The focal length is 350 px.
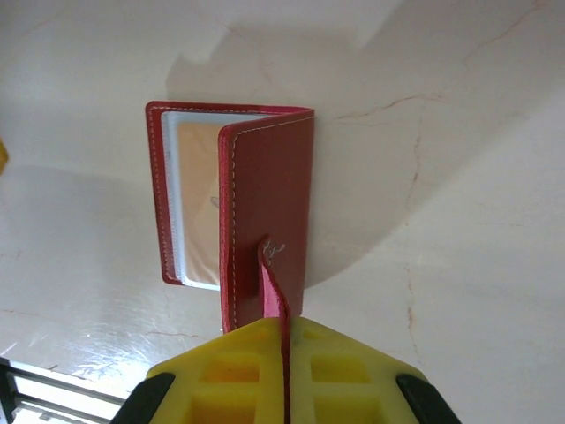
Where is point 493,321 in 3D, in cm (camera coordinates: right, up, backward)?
(10.6, -5.5, -17.1)

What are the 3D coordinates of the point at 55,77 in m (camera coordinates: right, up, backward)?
(-0.122, 0.073, -0.185)

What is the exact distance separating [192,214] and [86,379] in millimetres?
196

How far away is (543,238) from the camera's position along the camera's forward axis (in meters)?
0.15

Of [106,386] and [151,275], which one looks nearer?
[151,275]

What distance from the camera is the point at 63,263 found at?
233 mm

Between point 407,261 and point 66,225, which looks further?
point 66,225

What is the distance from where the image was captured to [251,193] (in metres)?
0.11

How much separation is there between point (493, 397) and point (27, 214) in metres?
0.30

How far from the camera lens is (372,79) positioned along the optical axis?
14.7 centimetres

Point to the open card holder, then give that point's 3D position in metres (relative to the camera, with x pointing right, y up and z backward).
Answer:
[269,185], at (-0.004, 0.009, -0.121)

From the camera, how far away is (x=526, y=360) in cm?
17.3

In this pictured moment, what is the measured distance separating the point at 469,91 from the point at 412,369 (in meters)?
0.12

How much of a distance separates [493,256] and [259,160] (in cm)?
12.2

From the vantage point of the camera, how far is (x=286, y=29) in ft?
0.49

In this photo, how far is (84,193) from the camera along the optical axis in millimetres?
208

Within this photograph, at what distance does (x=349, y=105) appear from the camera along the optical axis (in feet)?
0.50

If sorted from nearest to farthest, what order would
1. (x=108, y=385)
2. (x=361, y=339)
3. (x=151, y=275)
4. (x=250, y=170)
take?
(x=250, y=170) < (x=361, y=339) < (x=151, y=275) < (x=108, y=385)
